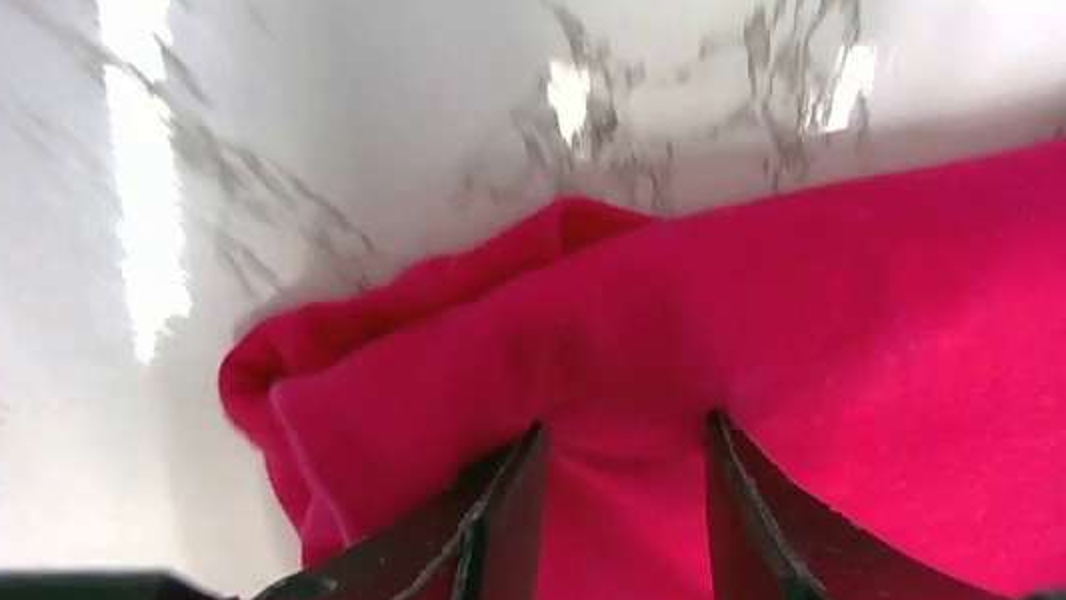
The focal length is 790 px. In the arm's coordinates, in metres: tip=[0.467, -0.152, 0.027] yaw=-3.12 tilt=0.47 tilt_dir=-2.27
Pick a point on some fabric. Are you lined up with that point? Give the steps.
Fabric: at (993, 353)
Going straight down, the gripper lands at: (620, 435)
Error right in the picture ~ 0.088 m
Error up in the picture ~ -0.002 m
Picture right, in the arm's axes = (cos(yaw), sin(yaw)) = (cos(-3.12), sin(-3.12)) = (-1.000, -0.022)
Picture up, in the arm's axes = (-sin(yaw), cos(yaw)) = (0.022, -1.000)
Move = error right * picture right + error up * picture up = 0.088 * (-1.000, -0.022) + (-0.002) * (0.022, -1.000) = (-0.088, 0.000) m
Target = tip + move = (0.467, -0.152) + (-0.088, 0.000) = (0.379, -0.152) m
Length of the move = sqrt((-0.088)**2 + 0.000**2) = 0.088 m
Lined up (within 0.02 m)? 0.088 >= 0.02, so no
